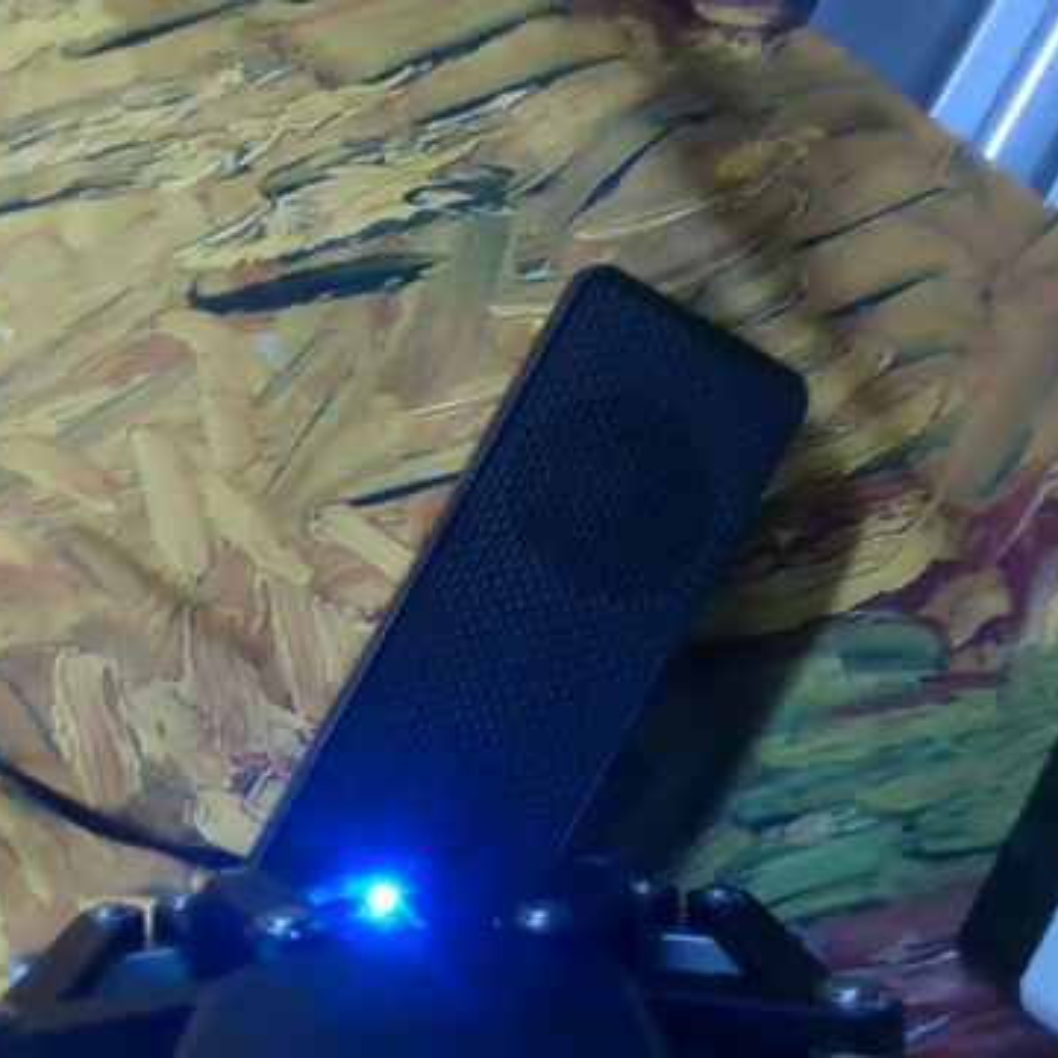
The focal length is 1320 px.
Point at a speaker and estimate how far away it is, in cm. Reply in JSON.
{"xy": [553, 598], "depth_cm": 27.8}
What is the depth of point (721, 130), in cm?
33.6
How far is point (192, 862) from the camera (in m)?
0.325
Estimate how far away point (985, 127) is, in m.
0.341
